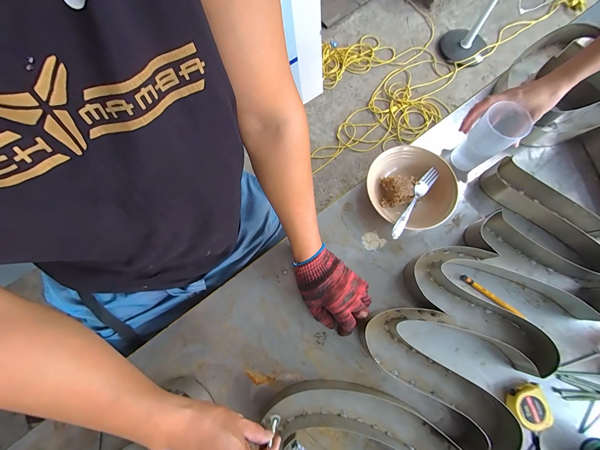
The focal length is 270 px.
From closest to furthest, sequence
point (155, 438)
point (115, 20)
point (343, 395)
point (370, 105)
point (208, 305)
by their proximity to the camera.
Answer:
1. point (115, 20)
2. point (155, 438)
3. point (343, 395)
4. point (208, 305)
5. point (370, 105)

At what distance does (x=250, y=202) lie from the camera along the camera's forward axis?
19.85 inches

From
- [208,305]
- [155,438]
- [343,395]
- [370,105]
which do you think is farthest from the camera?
[370,105]

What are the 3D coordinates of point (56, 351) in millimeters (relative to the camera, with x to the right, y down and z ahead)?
(-249, 129, 276)

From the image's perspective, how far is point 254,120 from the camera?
320 millimetres

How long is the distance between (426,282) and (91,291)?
1.886 ft

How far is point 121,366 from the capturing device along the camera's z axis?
314 mm

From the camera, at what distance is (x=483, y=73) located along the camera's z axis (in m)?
1.523

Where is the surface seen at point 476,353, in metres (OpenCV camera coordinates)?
(0.313, 0.228, 0.478)

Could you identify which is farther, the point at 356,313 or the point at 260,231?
the point at 260,231

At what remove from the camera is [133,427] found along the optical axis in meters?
0.290

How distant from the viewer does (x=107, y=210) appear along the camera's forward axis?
0.893ft

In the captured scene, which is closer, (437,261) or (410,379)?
(410,379)

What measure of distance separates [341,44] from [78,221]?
176.1 centimetres

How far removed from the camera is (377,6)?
1.653m

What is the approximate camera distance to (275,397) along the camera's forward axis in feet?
1.496

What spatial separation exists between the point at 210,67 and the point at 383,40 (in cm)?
178.8

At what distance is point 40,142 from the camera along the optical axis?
19.1cm

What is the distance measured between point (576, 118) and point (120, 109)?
884mm

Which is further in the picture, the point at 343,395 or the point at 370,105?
the point at 370,105

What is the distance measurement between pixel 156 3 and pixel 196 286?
1.374ft

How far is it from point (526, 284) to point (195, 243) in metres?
0.585

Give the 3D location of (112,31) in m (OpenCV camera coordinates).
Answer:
(-0.122, -0.126, 0.176)
